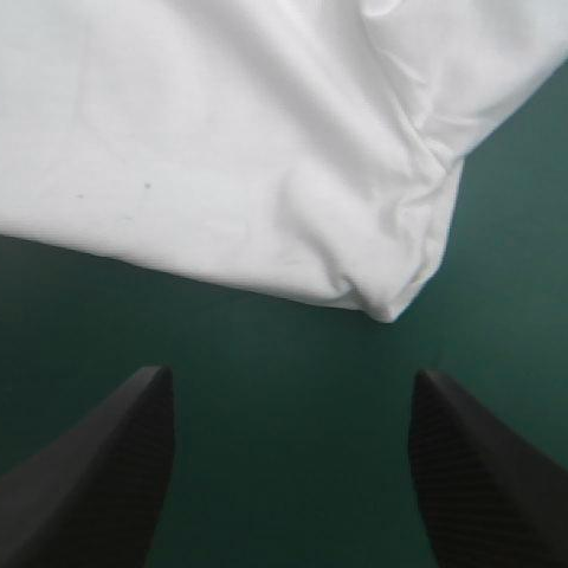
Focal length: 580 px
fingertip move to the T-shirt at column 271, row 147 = Left: 0.7 cm, up: 3.2 cm, forward: 13.1 cm
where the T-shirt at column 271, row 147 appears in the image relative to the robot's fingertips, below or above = Above
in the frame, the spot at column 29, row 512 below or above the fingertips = Below
